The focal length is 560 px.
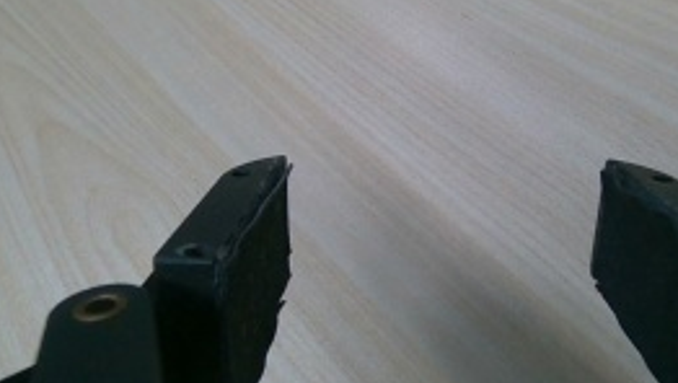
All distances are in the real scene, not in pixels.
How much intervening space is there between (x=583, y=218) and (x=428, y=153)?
0.042m

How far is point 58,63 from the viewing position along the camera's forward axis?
209mm

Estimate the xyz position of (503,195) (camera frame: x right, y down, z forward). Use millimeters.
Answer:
(41, 1, 138)

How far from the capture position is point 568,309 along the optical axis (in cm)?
12.4

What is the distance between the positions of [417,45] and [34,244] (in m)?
0.131

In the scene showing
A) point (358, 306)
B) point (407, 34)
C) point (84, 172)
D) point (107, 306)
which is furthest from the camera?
point (84, 172)

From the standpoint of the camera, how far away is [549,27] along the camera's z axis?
0.150m

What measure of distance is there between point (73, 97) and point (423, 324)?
0.144 metres

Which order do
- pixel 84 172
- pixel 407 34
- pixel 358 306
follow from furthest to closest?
pixel 84 172, pixel 407 34, pixel 358 306

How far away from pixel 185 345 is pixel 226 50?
0.132m

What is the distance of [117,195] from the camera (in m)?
0.177

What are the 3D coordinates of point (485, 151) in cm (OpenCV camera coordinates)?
(3.8, -1.1, 14.4)

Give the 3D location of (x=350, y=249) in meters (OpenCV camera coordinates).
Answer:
(0.003, 0.015, 0.146)

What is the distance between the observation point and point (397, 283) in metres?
0.139

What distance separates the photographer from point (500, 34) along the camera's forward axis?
0.155 meters

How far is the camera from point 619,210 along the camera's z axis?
0.287 ft

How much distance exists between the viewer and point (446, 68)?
156 mm

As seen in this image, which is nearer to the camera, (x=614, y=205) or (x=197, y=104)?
(x=614, y=205)

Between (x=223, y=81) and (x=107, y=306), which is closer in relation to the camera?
(x=107, y=306)

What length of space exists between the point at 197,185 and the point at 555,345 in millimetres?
106

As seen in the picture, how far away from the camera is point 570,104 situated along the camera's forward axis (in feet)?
0.462

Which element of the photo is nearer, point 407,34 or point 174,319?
point 174,319

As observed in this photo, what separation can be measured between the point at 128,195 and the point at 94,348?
12.1 cm
